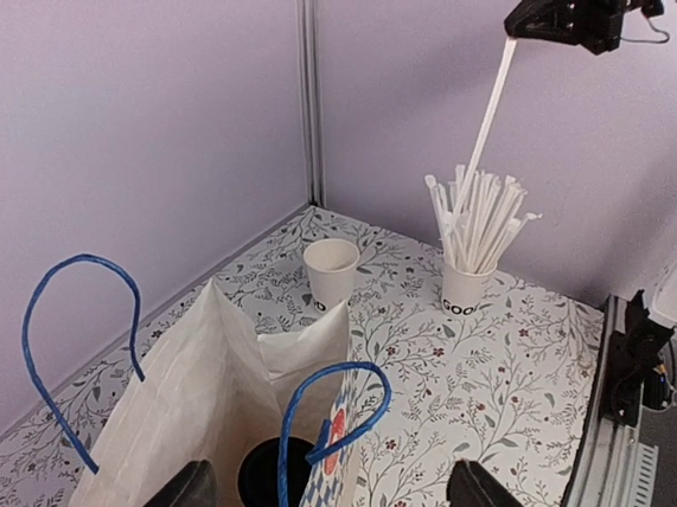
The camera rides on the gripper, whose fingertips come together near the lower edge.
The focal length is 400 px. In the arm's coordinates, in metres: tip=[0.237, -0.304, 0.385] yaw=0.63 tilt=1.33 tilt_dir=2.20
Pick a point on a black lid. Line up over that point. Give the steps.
Black lid: at (257, 476)
Going straight down, the gripper lands: below the picture
Offset right in the picture ≈ -0.070 m
Offset up in the picture ≈ 0.106 m
Picture right, in the arm's axes = (cos(yaw), sin(yaw)) = (cos(0.63), sin(0.63)) = (0.808, 0.589)
Picture up, in the arm's axes = (-sin(yaw), cos(yaw)) = (-0.589, 0.808)
Move = offset right × picture right + offset up × picture up = -0.070 × (0.808, 0.589) + 0.106 × (-0.589, 0.808) = (-0.119, 0.044) m
Target = tip + move = (0.237, -0.304) + (-0.119, 0.044) = (0.118, -0.260) m
Length of the move = √((-0.119)² + 0.044²) = 0.127 m
Lined up to begin with (within 0.02 m)? 0.127 ≥ 0.02, so no
